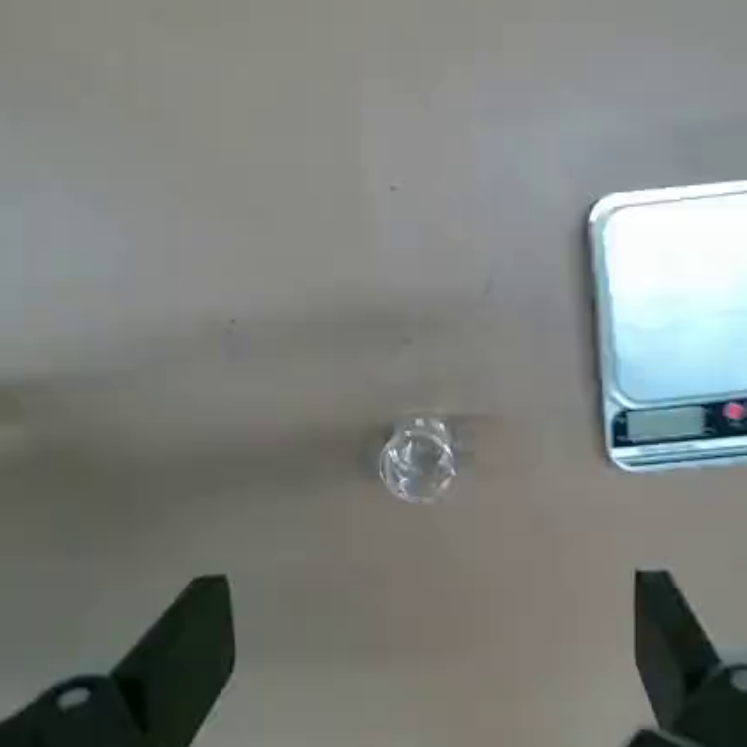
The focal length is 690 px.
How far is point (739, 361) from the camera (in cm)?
48.7
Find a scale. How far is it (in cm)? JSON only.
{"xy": [696, 264], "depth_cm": 47.4}
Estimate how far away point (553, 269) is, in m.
0.504
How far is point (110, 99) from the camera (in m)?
0.487
